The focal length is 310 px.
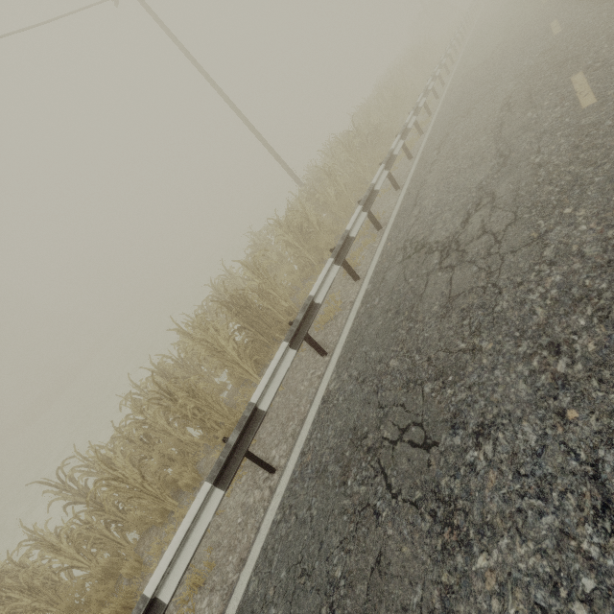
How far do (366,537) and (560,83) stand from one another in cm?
857

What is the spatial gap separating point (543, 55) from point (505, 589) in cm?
1123

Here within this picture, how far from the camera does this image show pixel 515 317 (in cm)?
314

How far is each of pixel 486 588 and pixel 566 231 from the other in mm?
3521

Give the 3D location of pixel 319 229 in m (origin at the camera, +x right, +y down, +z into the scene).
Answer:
(0.37, -2.22, 8.84)

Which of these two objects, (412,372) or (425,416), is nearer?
(425,416)

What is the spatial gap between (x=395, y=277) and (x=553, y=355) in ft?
9.48

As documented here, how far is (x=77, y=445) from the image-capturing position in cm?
1675

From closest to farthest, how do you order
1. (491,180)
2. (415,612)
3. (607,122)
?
(415,612)
(607,122)
(491,180)

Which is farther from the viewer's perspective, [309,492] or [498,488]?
[309,492]

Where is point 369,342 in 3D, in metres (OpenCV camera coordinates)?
(0.93, 0.53, 4.55)

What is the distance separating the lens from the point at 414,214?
21.5ft

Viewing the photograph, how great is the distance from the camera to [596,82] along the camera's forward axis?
5227 mm

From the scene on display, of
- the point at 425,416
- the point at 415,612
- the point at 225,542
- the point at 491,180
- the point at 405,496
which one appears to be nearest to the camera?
the point at 415,612

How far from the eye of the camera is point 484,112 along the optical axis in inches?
309

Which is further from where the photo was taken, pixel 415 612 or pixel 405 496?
pixel 405 496

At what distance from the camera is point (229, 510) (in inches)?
171

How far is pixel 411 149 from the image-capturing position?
10805mm

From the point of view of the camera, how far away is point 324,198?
10.2m

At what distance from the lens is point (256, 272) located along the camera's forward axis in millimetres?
7184

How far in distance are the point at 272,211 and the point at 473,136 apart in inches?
932

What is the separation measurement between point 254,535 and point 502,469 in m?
2.94

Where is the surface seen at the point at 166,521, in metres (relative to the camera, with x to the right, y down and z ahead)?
(-2.31, 3.53, 5.05)
